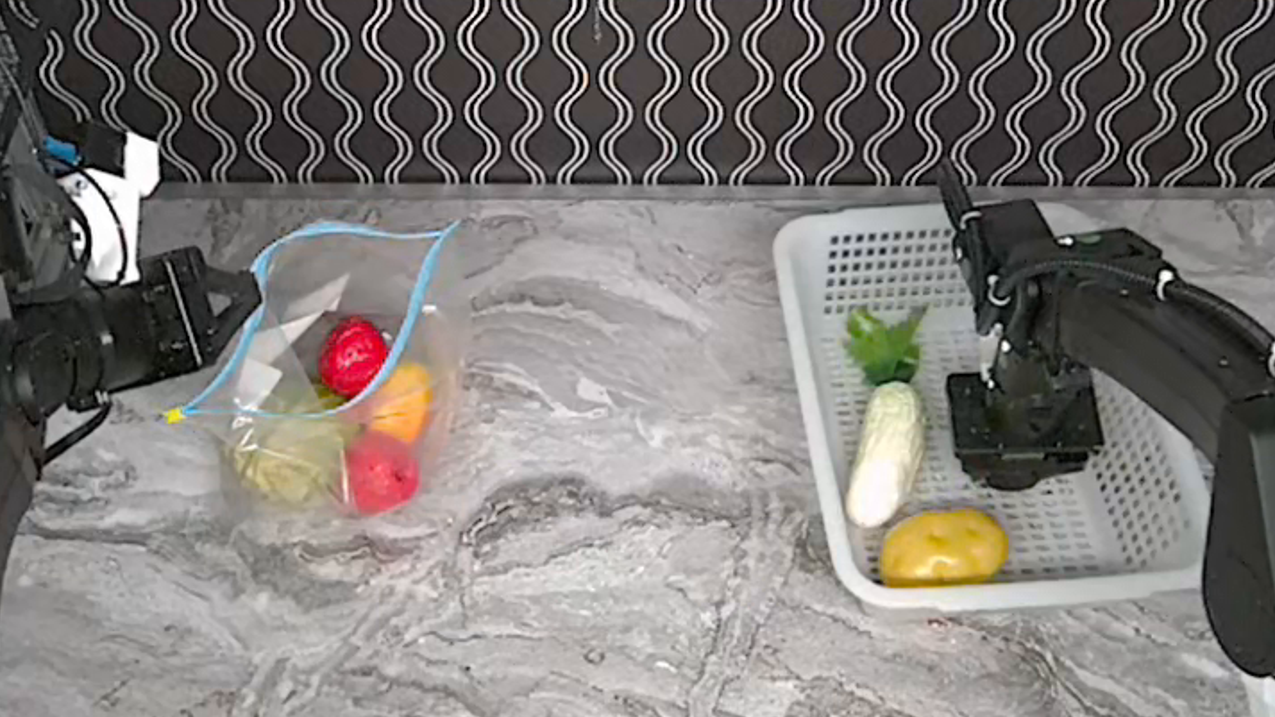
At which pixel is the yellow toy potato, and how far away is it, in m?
(928, 549), 0.935 m
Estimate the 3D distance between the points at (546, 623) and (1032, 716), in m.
0.345
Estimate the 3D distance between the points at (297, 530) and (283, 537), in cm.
1.2
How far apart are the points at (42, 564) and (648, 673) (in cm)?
45.9
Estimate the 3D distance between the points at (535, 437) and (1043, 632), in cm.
40.8
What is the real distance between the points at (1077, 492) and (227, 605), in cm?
64.5
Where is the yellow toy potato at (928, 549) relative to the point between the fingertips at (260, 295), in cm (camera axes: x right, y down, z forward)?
43.7, 17.4, 11.7
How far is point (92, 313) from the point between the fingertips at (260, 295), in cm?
13.3
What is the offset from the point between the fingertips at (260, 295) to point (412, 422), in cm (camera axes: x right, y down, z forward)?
6.1, 9.2, 21.1
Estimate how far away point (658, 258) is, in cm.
118.9
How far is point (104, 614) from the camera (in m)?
0.971
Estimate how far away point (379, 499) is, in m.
0.964
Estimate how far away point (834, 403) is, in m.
1.073
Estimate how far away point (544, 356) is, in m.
1.112
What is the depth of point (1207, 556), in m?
0.632
